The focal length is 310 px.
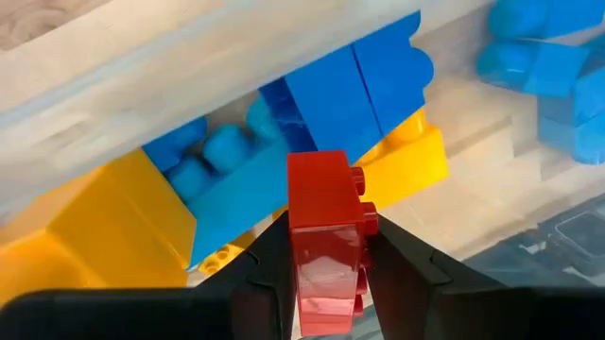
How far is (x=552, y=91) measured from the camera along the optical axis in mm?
201

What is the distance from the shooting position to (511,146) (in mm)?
257

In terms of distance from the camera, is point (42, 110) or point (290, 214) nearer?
point (290, 214)

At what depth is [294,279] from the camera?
86mm

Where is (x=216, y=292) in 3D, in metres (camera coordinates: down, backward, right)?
(0.013, -0.034, -0.010)

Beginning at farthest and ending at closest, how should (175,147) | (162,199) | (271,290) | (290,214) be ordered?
(175,147) → (162,199) → (290,214) → (271,290)

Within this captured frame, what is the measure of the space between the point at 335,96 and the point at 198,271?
18.6 centimetres

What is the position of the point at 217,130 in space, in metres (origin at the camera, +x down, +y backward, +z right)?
(-0.024, -0.175, -0.049)

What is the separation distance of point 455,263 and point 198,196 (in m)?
0.15

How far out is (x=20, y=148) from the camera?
0.17 metres

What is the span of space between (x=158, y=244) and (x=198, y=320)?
0.361ft

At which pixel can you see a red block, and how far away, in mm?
[325, 235], 80 mm

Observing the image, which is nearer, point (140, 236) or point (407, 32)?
point (140, 236)

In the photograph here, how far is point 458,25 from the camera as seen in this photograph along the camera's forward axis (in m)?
0.20

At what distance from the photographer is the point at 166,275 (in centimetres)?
12.9

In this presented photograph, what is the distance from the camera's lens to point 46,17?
0.496 ft

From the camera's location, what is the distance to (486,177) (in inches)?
10.48

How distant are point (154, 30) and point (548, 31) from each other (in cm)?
22.7
